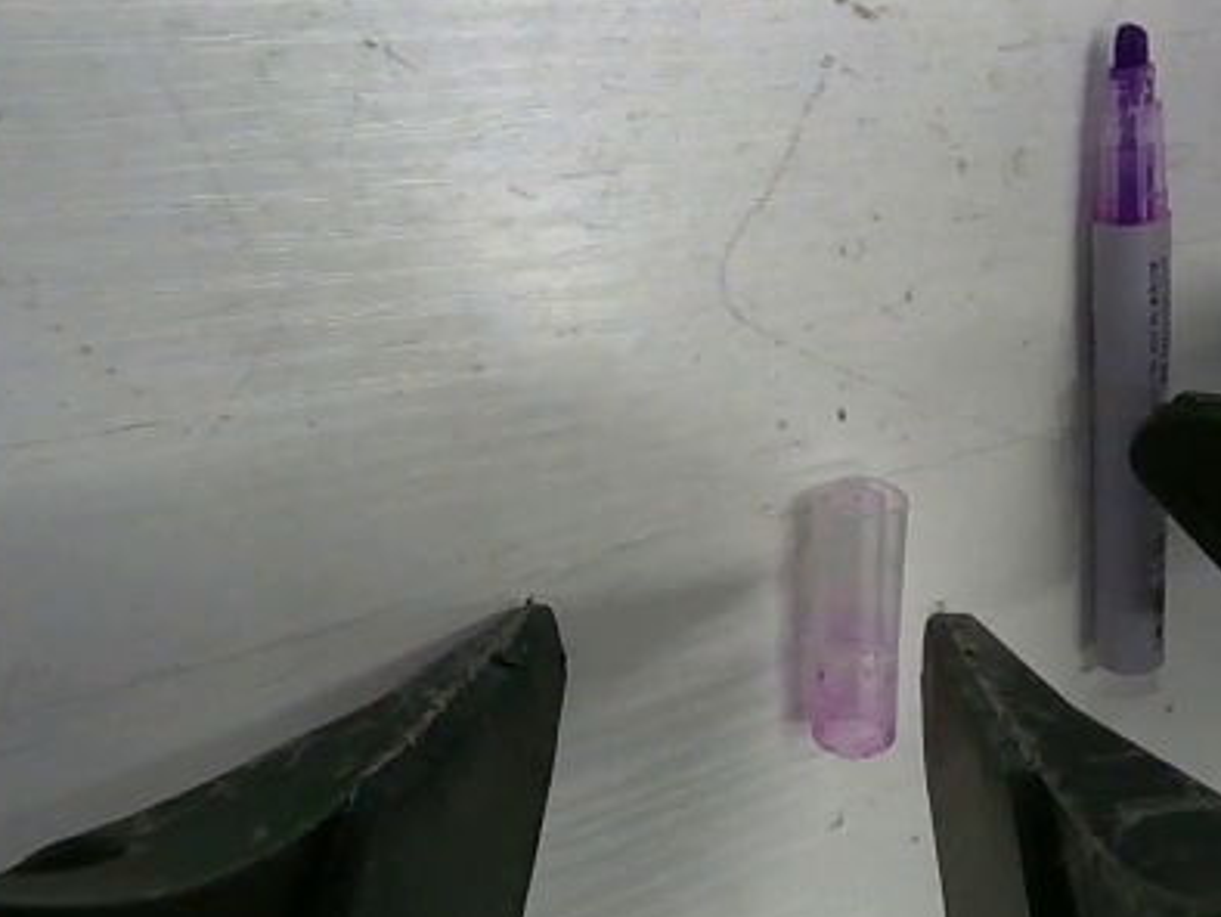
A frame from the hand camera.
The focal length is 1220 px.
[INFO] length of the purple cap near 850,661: 0.042 meters
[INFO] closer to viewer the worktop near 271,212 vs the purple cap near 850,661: The worktop
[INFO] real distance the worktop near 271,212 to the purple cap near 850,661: 0.099 meters
